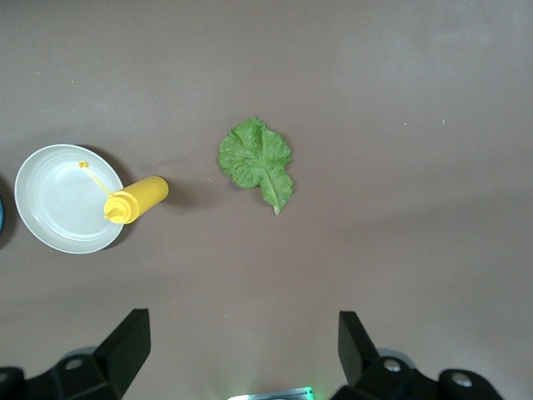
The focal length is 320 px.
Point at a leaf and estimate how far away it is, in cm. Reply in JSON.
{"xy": [254, 153], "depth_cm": 55.0}
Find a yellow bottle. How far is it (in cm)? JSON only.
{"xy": [128, 203], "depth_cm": 43.7}
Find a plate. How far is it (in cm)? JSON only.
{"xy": [60, 202], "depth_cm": 58.7}
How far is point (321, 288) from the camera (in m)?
0.622
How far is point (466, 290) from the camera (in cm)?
61.8
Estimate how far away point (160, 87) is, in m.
0.543
